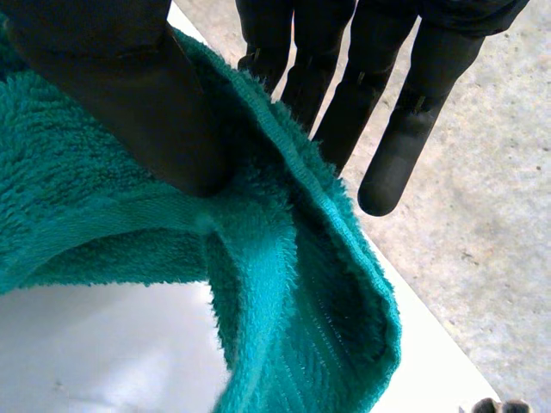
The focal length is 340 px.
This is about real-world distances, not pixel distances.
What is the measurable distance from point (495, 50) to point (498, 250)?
0.298 meters

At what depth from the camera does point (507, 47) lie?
0.475m

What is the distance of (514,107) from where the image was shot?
1.589 feet

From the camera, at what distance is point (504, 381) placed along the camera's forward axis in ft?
1.791

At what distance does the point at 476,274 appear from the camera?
540mm

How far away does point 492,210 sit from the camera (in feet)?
1.694

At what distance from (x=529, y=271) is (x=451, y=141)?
22.9 cm

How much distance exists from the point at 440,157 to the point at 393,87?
0.136 metres

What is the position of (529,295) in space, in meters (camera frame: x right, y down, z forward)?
(0.392, 0.141, 0.513)

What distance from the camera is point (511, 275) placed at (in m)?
0.519

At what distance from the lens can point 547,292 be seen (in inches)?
19.78

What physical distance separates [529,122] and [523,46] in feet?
0.348

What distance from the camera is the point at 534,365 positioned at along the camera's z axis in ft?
1.721

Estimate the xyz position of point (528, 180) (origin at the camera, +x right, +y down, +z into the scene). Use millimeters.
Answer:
(374, -34, 491)

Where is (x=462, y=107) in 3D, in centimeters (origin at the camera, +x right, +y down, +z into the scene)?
(28.8, -14.5, 50.9)

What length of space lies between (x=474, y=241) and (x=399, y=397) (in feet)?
1.045

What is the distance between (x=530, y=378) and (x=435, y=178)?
0.347 metres

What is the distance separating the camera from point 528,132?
48.2 centimetres
